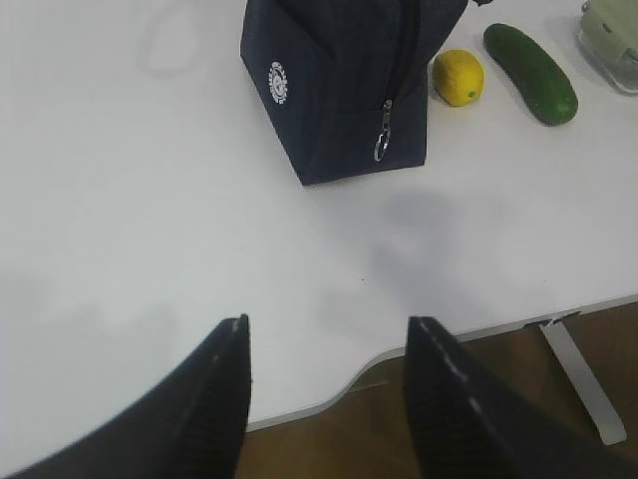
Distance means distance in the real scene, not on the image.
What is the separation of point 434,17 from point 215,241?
0.216 m

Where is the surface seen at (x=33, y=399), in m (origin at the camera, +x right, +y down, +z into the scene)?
(-0.165, 0.102, 0.286)

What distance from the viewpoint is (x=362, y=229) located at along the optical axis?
0.387 m

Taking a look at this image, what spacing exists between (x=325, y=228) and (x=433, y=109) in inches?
7.48

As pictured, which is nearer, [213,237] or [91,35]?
[213,237]

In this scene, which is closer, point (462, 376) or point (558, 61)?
point (462, 376)

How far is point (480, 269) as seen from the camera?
37.1 cm

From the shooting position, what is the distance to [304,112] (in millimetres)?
370

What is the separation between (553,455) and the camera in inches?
2.75

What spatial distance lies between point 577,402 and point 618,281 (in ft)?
2.381

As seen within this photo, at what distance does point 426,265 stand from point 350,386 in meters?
0.111

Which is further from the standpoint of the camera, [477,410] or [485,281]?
[485,281]

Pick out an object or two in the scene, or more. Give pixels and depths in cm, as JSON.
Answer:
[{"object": "round white logo", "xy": [277, 82], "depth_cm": 40.1}]

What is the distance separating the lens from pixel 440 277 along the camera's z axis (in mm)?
364

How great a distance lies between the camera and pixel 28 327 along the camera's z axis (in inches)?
12.34

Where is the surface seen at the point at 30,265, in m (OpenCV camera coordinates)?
(-0.200, 0.029, 0.342)

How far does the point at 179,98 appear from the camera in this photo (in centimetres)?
47.0

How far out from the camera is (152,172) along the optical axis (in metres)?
0.408
